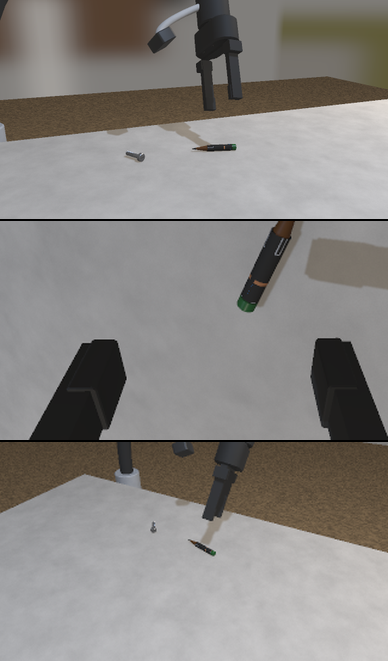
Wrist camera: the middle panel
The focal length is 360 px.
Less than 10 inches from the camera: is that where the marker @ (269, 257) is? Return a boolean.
true

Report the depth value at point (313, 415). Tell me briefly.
9.8 inches or so.

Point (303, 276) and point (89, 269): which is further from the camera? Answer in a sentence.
Point (89, 269) is further away.

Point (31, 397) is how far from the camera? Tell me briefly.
18.5 inches.

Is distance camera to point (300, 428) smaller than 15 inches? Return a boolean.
true

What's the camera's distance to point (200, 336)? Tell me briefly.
10.8 inches or so.

